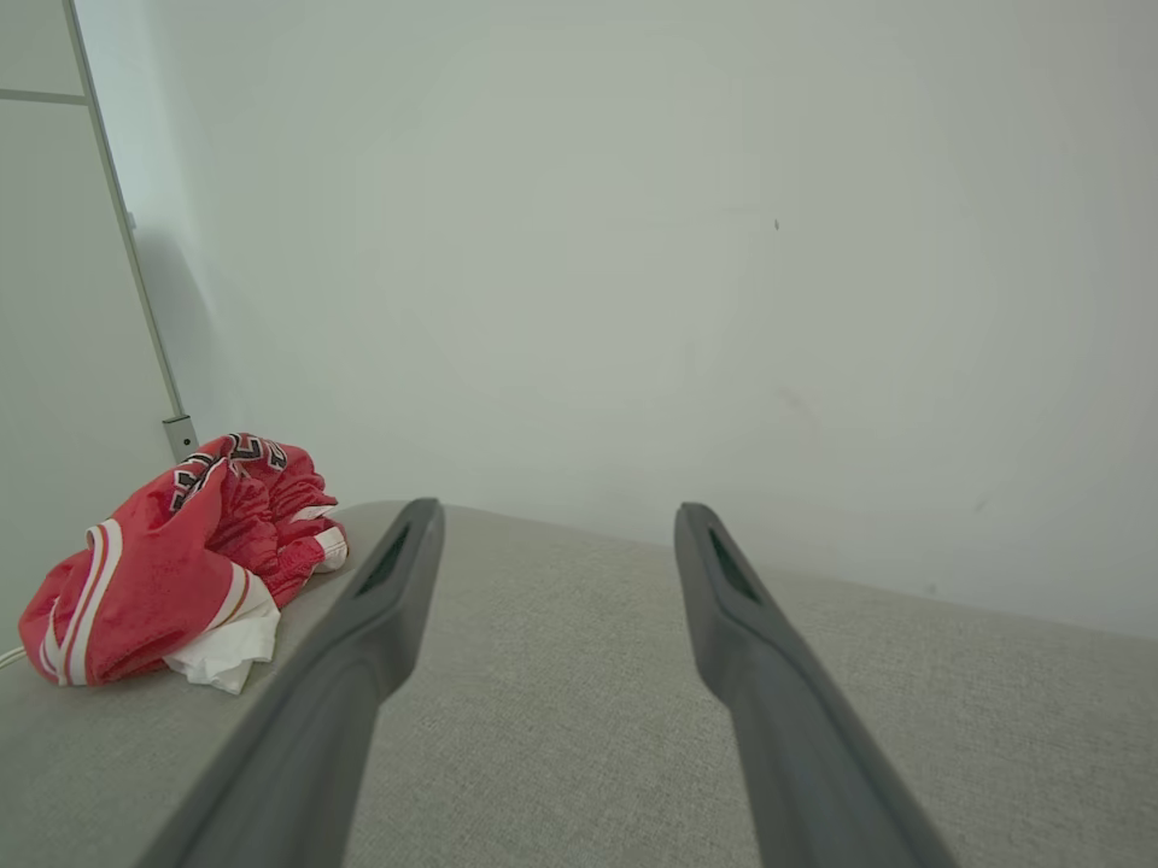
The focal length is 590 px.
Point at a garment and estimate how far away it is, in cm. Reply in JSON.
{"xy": [169, 567], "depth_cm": 34.2}
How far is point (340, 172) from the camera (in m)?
0.793
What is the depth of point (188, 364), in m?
1.219
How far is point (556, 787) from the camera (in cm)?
24.7
